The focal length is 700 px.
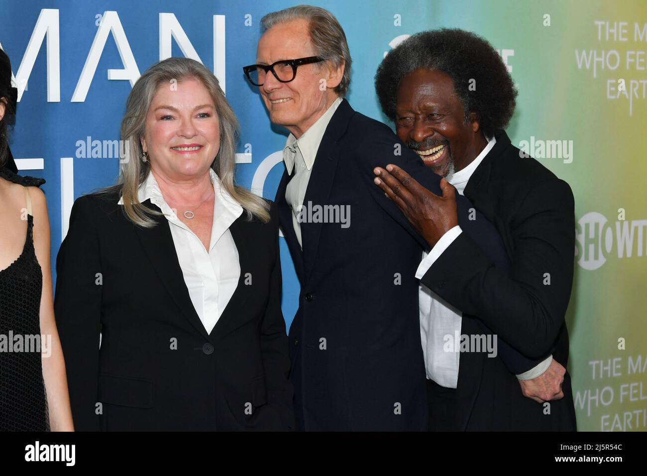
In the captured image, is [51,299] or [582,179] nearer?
[51,299]

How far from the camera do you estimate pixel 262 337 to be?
2.80 meters

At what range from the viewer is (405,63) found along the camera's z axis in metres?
3.08

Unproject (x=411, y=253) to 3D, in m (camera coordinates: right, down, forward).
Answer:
(0.34, 0.06, 2.71)

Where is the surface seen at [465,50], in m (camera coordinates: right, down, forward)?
(0.60, -0.79, 2.96)

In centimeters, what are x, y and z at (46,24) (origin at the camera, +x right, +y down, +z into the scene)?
(-123, -95, 314)

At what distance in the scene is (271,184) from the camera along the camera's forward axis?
12.0 ft

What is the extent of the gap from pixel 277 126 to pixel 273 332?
128 cm

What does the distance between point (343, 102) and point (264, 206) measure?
0.53 meters

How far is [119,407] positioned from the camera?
8.02ft

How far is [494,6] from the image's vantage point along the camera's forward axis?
3861mm

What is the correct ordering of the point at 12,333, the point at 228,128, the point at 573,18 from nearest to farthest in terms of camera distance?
the point at 12,333, the point at 228,128, the point at 573,18

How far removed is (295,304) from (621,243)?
2022 mm

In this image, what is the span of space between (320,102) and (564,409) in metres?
1.53

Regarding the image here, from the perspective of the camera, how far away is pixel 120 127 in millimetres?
3227

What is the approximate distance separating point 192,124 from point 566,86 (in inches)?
94.0

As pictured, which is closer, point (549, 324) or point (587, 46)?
point (549, 324)

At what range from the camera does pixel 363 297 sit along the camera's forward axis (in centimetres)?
265

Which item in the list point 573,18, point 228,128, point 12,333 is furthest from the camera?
point 573,18

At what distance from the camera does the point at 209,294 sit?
100 inches

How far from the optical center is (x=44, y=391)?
7.57 ft

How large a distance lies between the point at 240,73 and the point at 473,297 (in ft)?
5.77

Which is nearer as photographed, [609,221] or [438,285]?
[438,285]
